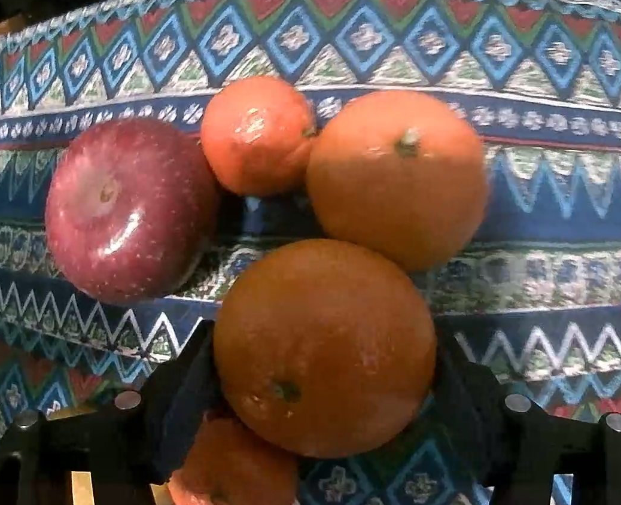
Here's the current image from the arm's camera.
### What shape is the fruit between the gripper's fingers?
It is round, like a slightly flattened ball.

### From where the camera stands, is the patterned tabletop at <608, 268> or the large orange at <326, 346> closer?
large orange

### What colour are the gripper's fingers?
Black

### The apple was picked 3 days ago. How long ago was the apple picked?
3 days ago

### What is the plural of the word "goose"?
Geese

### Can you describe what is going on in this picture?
A red apple and several orange citrus fruits of different sizes rest on a cloth with a busy geometric pattern. The black fingers of a gripper reach in from the bottom, on either side of one of the larger citrus fruits.

